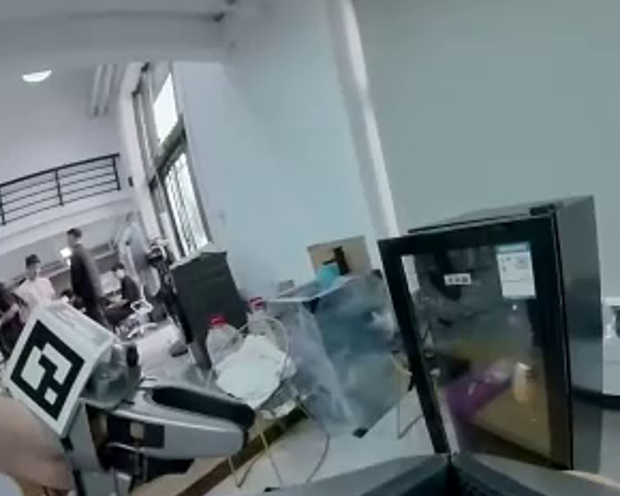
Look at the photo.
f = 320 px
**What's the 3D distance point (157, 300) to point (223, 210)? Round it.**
4 feet

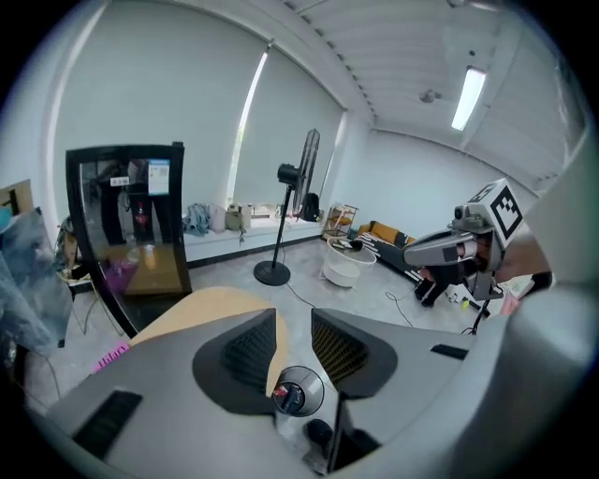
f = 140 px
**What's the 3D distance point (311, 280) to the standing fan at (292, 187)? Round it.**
3 feet

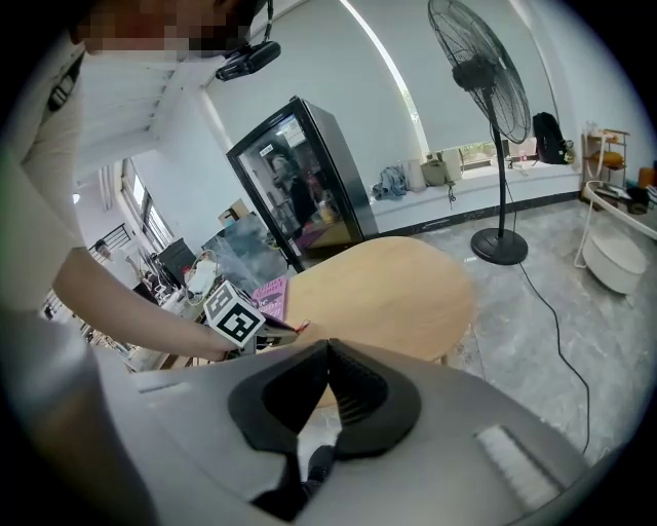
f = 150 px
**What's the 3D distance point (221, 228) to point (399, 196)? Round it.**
7 feet

